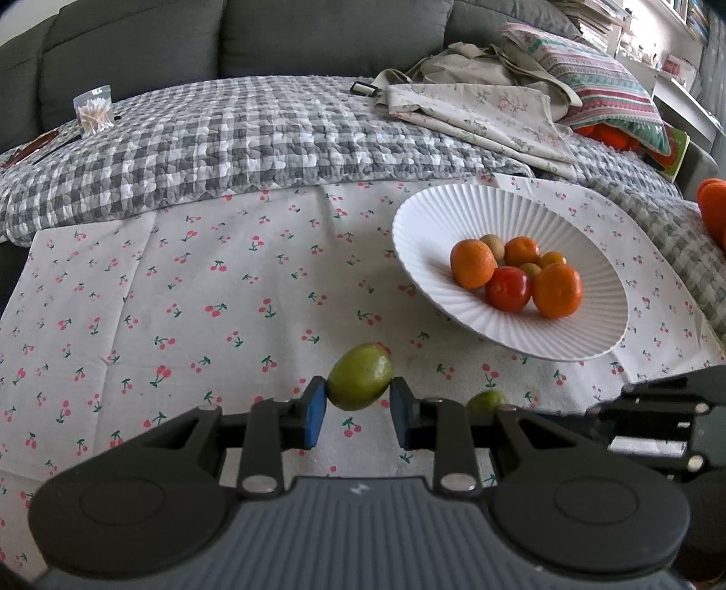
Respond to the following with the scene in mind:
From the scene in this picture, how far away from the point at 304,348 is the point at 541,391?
0.17 metres

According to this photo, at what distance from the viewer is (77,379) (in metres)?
0.18

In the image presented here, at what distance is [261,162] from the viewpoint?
0.34m

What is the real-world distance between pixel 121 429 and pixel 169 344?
0.238 feet

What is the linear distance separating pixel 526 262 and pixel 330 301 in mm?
171

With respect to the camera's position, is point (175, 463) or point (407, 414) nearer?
point (175, 463)

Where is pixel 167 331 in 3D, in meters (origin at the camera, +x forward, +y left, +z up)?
(0.224, 0.143, -0.020)

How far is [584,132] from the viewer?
0.56 metres

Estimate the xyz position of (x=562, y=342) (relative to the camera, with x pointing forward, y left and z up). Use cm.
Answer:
(20.0, -13.9, -2.6)

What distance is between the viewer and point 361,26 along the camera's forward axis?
61.3cm

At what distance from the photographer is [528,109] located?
47.6 cm

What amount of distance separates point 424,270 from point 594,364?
16.1 cm

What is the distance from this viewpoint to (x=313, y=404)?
11.6 cm

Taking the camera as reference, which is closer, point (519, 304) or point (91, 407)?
point (91, 407)

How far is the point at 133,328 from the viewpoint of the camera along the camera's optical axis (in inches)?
8.71

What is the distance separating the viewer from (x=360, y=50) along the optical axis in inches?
25.36

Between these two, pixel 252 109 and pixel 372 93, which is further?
pixel 372 93
